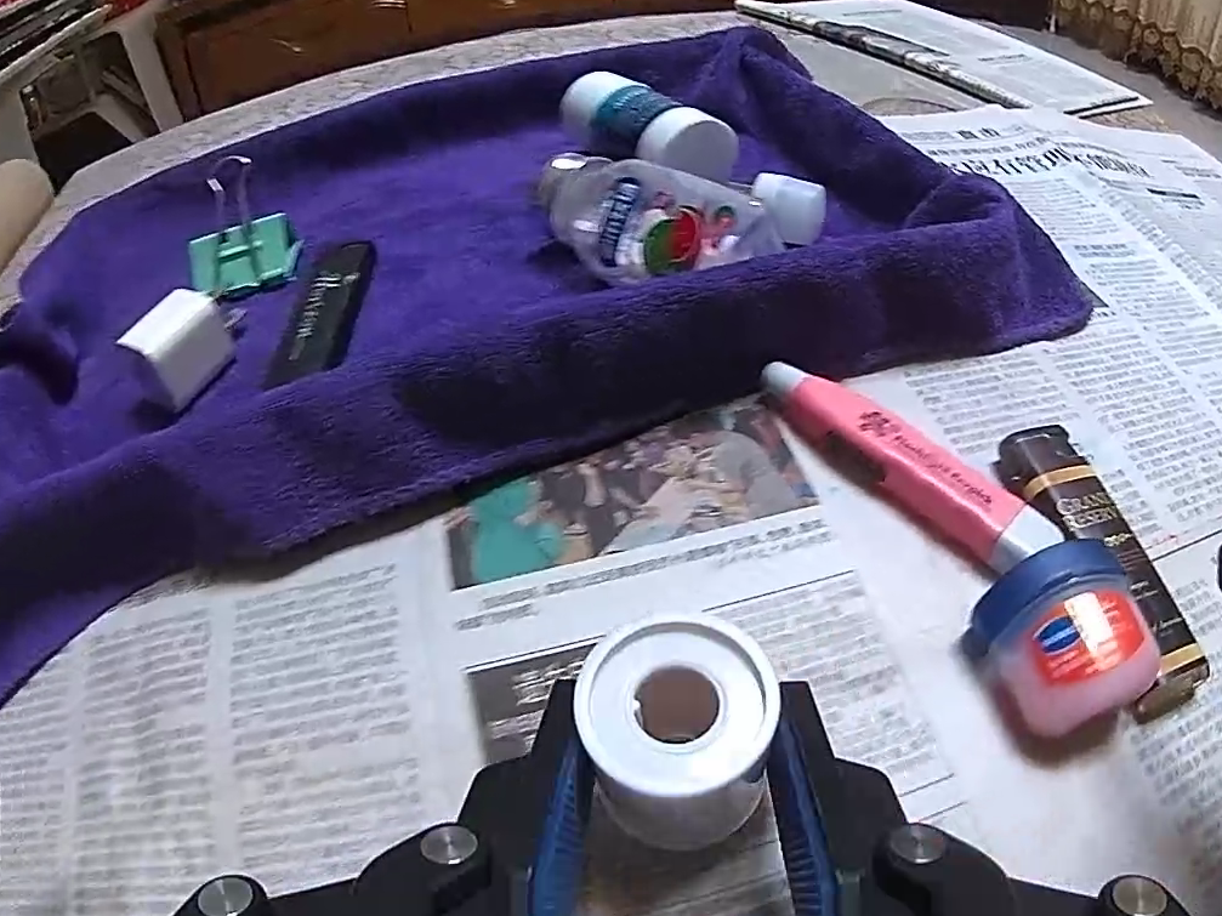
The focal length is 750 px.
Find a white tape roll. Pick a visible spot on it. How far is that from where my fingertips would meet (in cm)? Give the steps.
Where the fingertips would meet: at (677, 710), depth: about 13.1 cm
White tape roll: at (680, 692), depth: about 10.2 cm
Ahead = object depth - fingertip depth = 10.2 - 13.1 = -2.9 cm
Right of the fingertips: about 0.0 cm
Down from the fingertips: about -1.0 cm
Total distance = sqrt(ahead^2 + right^2 + down^2) = sqrt((-2.9)^2 + 0.0^2 + (-1.0)^2) = 3.1 cm
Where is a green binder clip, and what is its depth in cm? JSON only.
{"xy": [255, 254], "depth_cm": 23.1}
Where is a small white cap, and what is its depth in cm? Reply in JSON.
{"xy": [795, 205], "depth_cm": 22.8}
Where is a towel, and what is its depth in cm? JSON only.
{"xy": [492, 358], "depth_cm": 16.2}
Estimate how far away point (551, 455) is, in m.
0.18
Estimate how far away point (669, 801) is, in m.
0.09
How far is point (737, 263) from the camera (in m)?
0.18
